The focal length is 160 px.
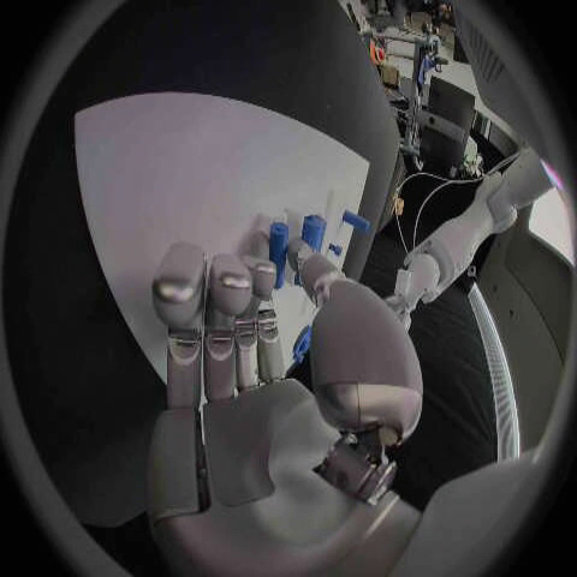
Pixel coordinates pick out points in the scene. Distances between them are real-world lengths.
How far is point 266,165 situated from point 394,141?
1.729 feet

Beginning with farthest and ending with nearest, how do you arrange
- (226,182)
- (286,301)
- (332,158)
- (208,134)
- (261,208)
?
(286,301) > (332,158) > (261,208) > (226,182) > (208,134)

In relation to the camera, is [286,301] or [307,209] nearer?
[307,209]

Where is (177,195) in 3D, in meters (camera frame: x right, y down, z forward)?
(-0.059, -0.041, 0.074)

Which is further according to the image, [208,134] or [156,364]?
[156,364]

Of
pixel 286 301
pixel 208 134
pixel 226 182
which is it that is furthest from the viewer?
pixel 286 301

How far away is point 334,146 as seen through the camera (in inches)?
6.06

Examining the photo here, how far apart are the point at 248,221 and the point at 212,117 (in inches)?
2.56

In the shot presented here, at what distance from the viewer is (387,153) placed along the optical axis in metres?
0.336

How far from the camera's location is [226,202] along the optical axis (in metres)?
0.099

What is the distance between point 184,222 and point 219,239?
0.028m

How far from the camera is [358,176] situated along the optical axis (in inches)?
9.36

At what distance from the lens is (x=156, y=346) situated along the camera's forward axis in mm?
99

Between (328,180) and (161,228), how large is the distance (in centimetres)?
17.5

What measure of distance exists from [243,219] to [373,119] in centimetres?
28.3

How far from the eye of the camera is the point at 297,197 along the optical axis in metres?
0.147

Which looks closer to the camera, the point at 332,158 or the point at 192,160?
the point at 192,160

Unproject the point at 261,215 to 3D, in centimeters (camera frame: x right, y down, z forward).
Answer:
(-1.8, -4.7, 12.6)

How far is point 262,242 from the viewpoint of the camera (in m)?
0.140

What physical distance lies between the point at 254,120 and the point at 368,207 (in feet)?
1.229

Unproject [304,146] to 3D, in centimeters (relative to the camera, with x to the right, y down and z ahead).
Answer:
(1.9, -10.2, 12.4)

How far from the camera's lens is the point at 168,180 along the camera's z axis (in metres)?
0.067

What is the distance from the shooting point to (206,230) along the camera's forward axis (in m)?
0.097
